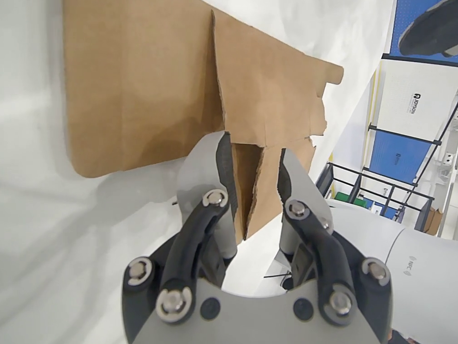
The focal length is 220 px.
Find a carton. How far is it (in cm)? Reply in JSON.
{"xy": [140, 95], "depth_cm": 9.4}
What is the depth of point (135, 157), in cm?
10.1
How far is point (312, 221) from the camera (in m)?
0.084
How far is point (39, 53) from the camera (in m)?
0.064
